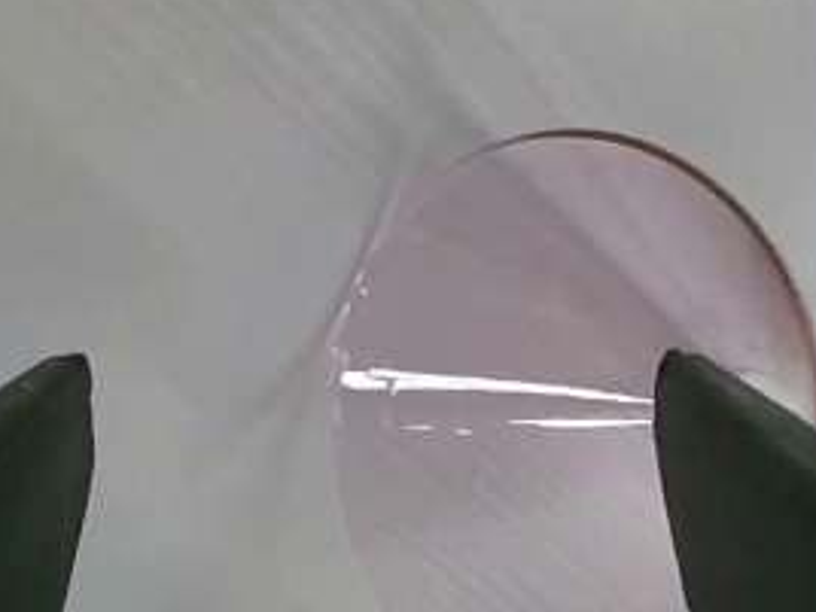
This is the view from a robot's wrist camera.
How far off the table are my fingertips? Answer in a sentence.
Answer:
The tips are 109mm up.
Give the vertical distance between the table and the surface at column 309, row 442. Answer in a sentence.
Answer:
Its height is 0mm.
